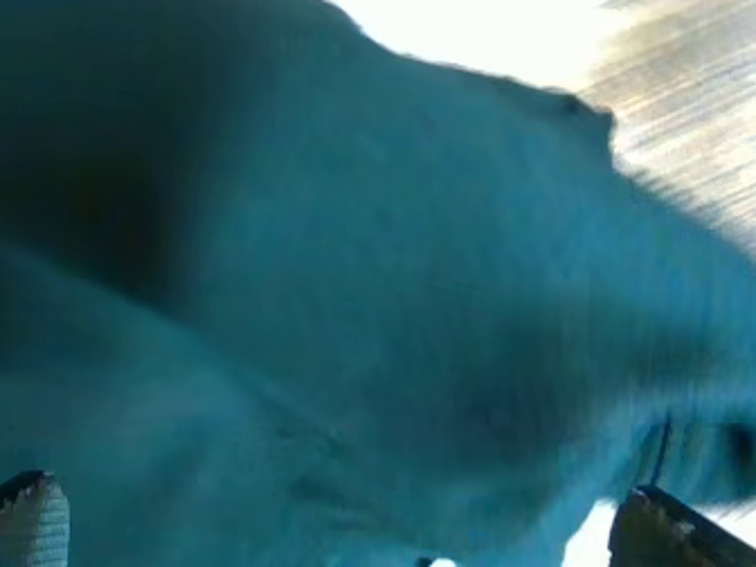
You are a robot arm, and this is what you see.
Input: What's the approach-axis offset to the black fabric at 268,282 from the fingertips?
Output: Around 8.8 cm forward.
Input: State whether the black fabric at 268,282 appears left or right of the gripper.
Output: Left, judging by the image.
